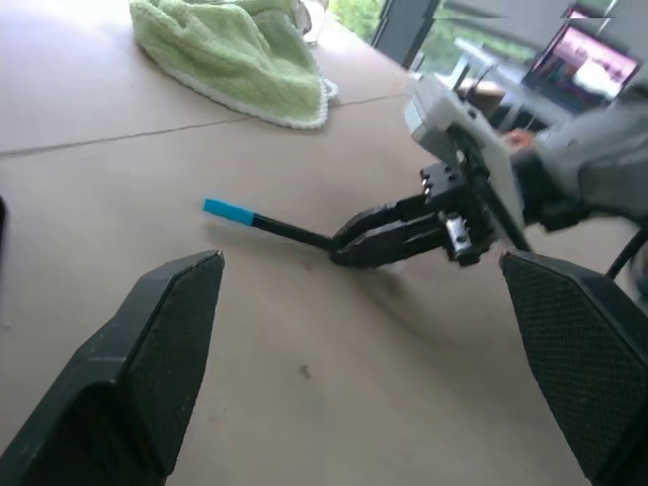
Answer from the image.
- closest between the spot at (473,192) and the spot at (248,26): The spot at (473,192).
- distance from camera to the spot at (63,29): 33.6 cm.
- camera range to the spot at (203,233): 23.4 cm.
